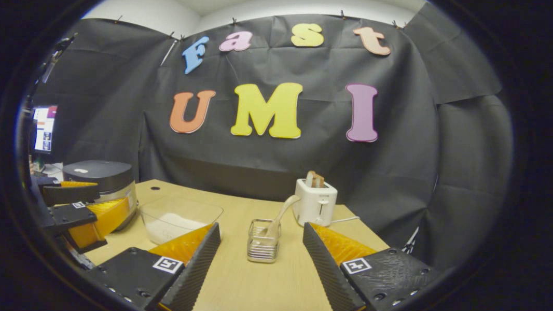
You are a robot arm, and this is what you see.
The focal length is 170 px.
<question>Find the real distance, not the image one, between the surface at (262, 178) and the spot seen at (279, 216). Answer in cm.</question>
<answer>40.3 cm.</answer>
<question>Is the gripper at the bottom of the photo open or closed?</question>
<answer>The gripper is open.</answer>
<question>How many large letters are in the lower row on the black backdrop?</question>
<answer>Three letters.</answer>
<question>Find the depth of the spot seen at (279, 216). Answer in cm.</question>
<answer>41.2 cm.</answer>
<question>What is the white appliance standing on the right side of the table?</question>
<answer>It is a toaster.</answer>
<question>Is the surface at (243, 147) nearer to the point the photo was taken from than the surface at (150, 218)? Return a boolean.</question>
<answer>False</answer>
